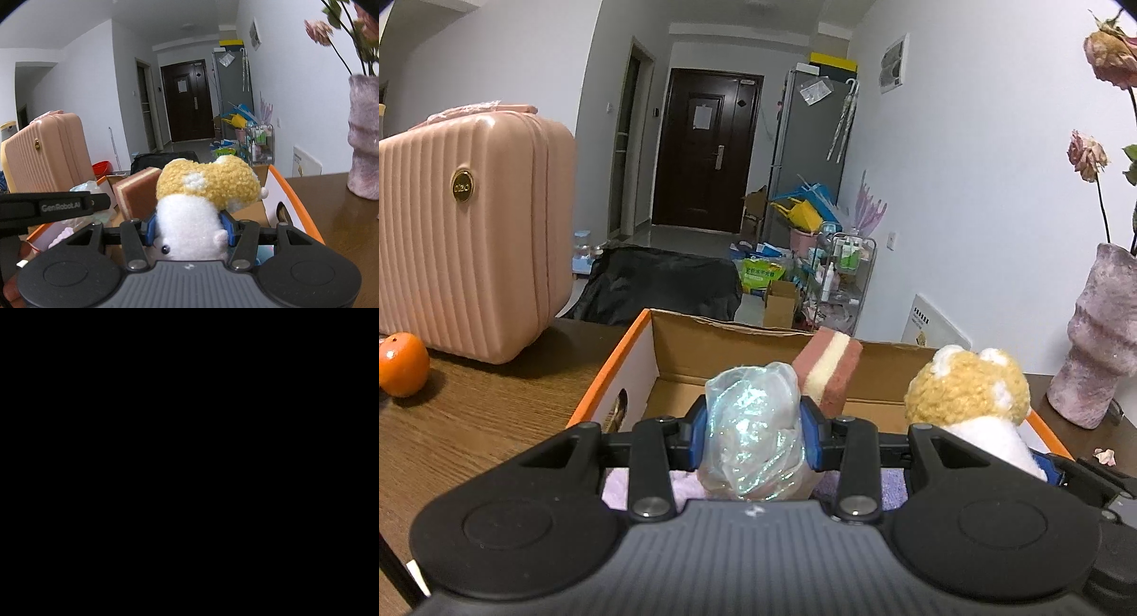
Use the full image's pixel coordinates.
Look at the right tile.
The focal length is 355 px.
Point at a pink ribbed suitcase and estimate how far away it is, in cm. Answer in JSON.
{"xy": [469, 228], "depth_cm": 21.3}
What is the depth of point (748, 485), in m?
0.114
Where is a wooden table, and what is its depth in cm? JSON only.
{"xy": [473, 426], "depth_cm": 21.3}
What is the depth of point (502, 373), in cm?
28.1
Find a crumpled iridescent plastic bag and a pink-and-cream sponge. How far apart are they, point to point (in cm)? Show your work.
Crumpled iridescent plastic bag: pixel (750, 426), depth ≈ 12.5 cm
Pink-and-cream sponge: pixel (826, 370), depth ≈ 19.4 cm
Gap in the image plane ≈ 4.3 cm
Depth gap = 19.4 - 12.5 = 6.9 cm
Distance = sqrt(gap in the image plane^2 + depth gap^2) = sqrt(4.3^2 + 6.9^2) = 8.1 cm
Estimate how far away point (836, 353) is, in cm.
21.3
